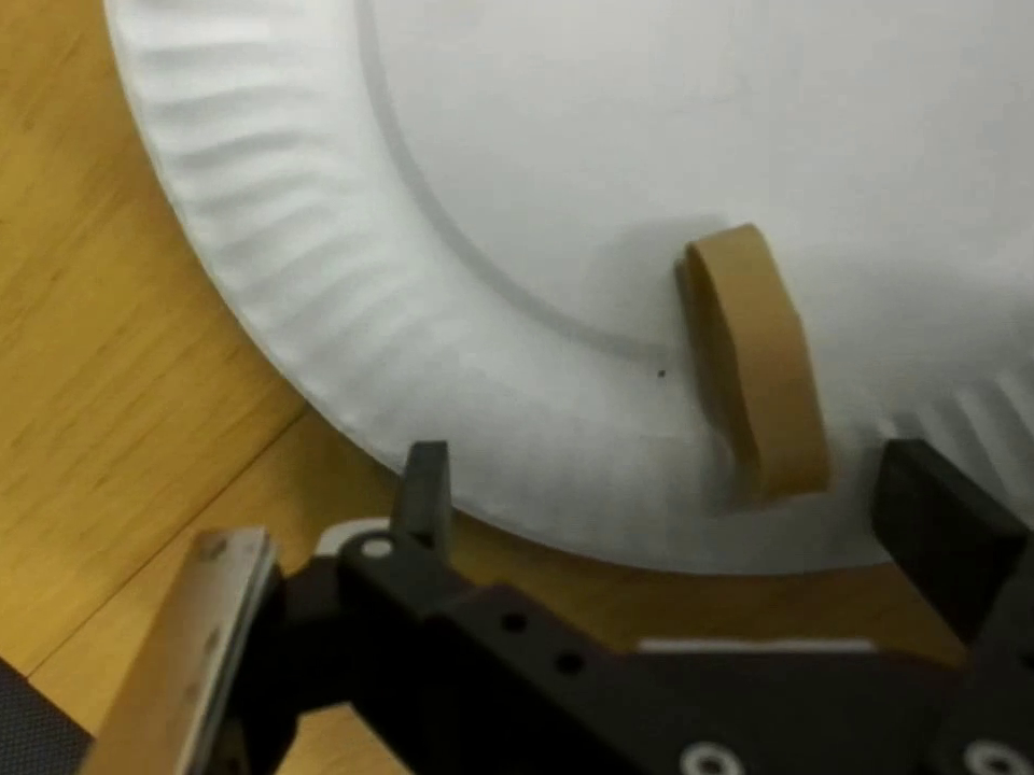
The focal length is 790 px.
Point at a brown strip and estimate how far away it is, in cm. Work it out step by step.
Location: (740, 310)
Endpoints: (722, 231), (785, 496)
Size in pixels = √((785 - 722)² + (496 - 231)²) = 272 px
Physical size ≈ 5.3 cm
Depth = focal length · physical size / size in pixels = 790 · 5.3 / 272 = 15.4 cm
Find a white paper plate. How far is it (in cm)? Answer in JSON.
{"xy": [448, 165], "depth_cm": 16.1}
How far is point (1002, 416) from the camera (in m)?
0.154
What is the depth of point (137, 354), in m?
0.196
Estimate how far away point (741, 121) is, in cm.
14.8
